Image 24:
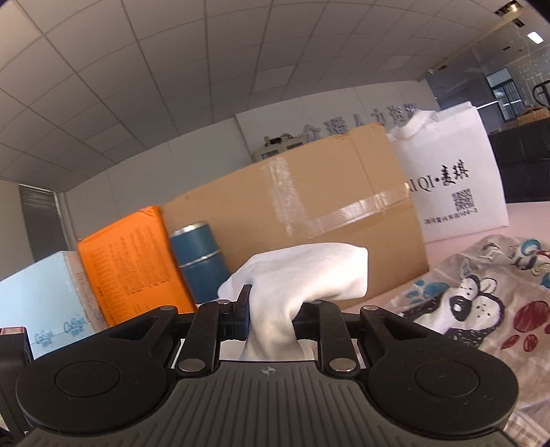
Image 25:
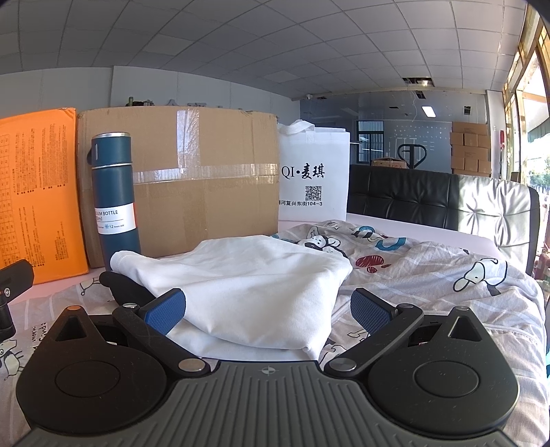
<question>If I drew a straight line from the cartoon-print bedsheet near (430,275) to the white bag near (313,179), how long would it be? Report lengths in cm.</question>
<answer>44 centimeters</answer>
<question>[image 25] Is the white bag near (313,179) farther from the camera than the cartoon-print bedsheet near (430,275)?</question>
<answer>Yes</answer>
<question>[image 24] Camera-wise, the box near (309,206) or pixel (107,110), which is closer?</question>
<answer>The box near (309,206)</answer>
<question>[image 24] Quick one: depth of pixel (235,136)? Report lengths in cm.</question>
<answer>398 centimeters</answer>
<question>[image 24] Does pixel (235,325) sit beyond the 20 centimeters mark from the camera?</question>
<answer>No</answer>
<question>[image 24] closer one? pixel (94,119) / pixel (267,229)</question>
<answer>Pixel (267,229)</answer>
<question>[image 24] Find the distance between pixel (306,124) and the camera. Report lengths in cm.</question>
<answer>406 centimeters</answer>
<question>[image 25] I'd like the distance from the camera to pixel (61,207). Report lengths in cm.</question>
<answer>32 centimeters</answer>
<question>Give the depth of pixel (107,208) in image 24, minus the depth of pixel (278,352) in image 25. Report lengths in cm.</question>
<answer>341 centimeters</answer>
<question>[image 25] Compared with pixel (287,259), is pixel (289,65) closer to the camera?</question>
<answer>No</answer>
